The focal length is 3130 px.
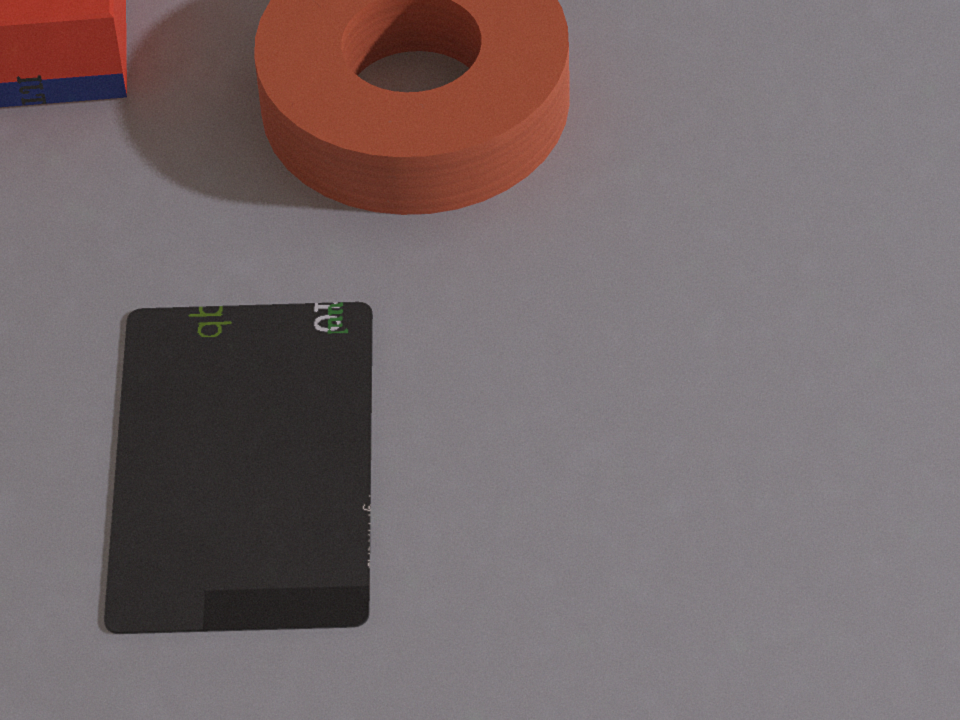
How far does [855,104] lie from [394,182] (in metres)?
0.110

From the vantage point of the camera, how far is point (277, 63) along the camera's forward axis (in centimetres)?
71.0

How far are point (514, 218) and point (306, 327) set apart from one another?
0.055 m

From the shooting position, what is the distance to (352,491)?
65.5 cm

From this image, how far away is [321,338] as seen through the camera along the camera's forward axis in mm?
682

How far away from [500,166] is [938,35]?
0.114m

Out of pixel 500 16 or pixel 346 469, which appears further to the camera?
pixel 500 16

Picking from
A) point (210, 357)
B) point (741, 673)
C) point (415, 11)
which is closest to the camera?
point (741, 673)

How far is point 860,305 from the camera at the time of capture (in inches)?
26.93

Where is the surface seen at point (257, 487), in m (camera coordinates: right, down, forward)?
(-0.047, 0.027, 0.656)

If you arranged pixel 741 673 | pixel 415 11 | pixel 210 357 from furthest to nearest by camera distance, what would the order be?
pixel 415 11, pixel 210 357, pixel 741 673

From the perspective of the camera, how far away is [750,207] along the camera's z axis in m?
0.703

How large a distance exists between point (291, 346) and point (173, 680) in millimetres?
88

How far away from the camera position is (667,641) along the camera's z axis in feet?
2.065

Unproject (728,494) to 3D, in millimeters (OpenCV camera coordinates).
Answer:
(52, 28, 652)

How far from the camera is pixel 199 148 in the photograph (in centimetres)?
72.0

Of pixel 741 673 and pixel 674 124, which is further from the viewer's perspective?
pixel 674 124

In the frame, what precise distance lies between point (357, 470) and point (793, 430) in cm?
9.3

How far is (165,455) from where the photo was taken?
2.173ft

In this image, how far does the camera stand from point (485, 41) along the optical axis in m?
0.712

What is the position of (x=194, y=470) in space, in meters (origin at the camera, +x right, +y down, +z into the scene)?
(-0.060, 0.023, 0.660)

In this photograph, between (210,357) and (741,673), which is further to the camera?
(210,357)

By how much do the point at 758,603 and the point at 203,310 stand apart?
14.2 centimetres
